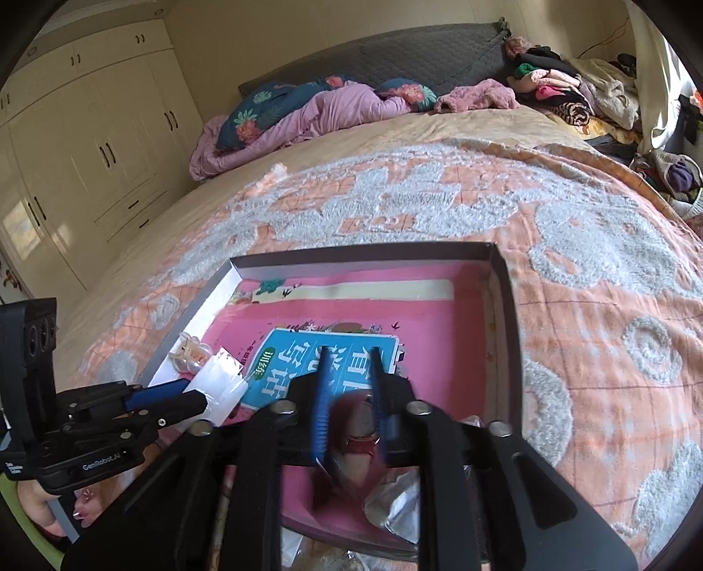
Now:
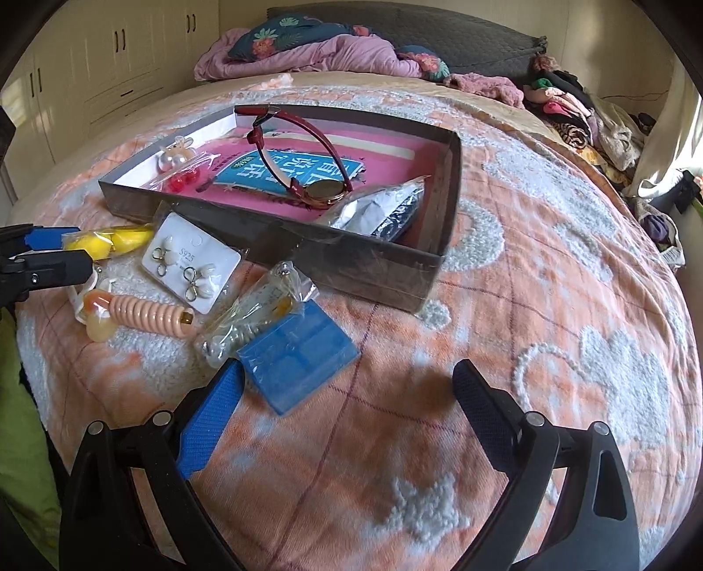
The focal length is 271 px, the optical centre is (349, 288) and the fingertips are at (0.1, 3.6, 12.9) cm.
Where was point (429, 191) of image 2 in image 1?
[483, 361]
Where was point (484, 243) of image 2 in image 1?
[551, 438]
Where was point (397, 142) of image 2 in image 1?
[429, 273]
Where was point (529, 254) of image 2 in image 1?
[599, 424]
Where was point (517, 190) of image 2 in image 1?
[578, 294]
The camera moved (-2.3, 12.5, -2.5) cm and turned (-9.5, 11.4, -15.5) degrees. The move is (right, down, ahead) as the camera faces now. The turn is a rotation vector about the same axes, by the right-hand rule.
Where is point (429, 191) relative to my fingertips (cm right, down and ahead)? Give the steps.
In image 1: (483, 361)
Lens distortion: too large to triangulate
Depth: about 21.3 cm
Right of the camera: about 6.8 cm
Down from the camera: about -8.3 cm
From the fingertips = (right, down, depth) - fingertips = (6.8, -8.3, 21.3) - (0.1, 3.6, 12.9) = (6.7, -11.9, 8.4) cm
Between the fingers? no
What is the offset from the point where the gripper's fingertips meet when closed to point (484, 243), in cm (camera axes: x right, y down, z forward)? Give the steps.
In image 1: (551, 438)
Lens distortion: too large to triangulate
Depth: about 16.8 cm
Right of the camera: about 9.3 cm
Down from the camera: about -3.1 cm
From the fingertips = (right, down, depth) - fingertips = (9.3, -3.1, 16.8) - (0.1, 3.6, 12.9) = (9.2, -6.7, 3.9) cm
Between the fingers? no
